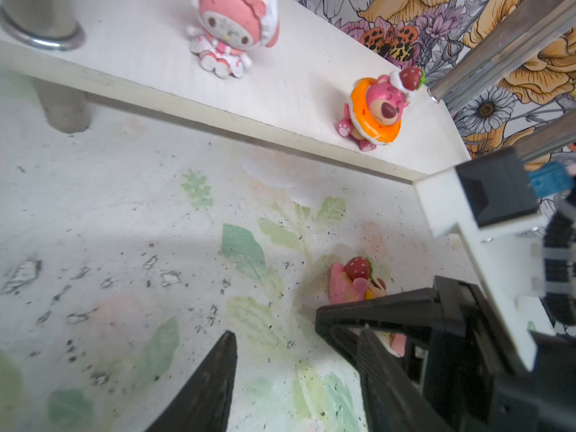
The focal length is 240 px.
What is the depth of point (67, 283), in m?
0.14
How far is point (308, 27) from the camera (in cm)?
27.9
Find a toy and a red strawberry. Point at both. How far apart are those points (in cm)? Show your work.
Toy: pixel (381, 98), depth ≈ 19.1 cm
Red strawberry: pixel (356, 267), depth ≈ 20.6 cm
Gap in the image plane ≈ 12.9 cm
Depth gap = 20.6 − 19.1 = 1.5 cm
Distance = √(gap in the image plane² + depth gap²) = √(12.9² + 1.5²) = 13.0 cm
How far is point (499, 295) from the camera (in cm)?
10.9
